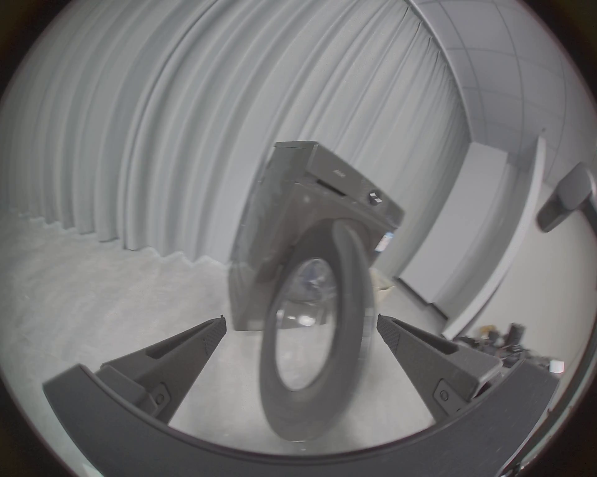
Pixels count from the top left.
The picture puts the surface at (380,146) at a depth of 1.059 metres.
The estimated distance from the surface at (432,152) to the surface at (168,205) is 2.374 metres.
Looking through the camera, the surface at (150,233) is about 0.761 metres away.
